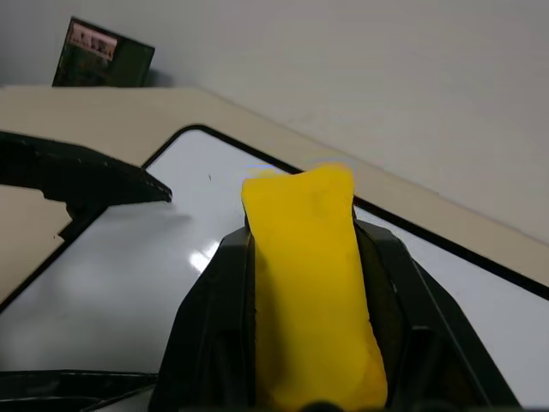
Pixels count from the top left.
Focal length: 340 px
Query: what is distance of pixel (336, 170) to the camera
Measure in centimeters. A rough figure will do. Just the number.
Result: 10
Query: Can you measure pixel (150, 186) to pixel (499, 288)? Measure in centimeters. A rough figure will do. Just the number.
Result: 13
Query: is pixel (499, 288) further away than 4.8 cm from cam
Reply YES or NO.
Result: YES
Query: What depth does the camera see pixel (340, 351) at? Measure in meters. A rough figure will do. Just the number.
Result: 0.08
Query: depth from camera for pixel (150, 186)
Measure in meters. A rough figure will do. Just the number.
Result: 0.14
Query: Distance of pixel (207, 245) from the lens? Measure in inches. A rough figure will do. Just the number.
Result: 5
